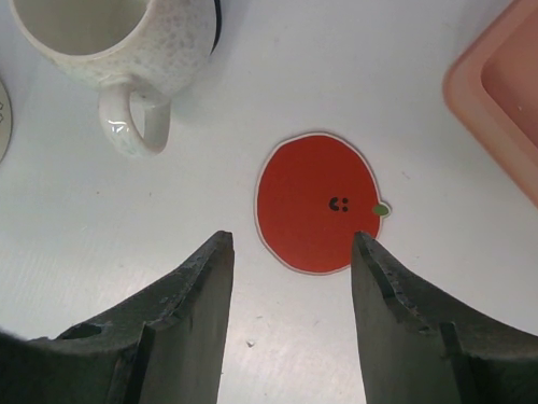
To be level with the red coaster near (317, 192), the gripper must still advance 10.1 cm.
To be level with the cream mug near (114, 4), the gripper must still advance 19.2 cm.
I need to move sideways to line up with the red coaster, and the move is 1.5 cm right.
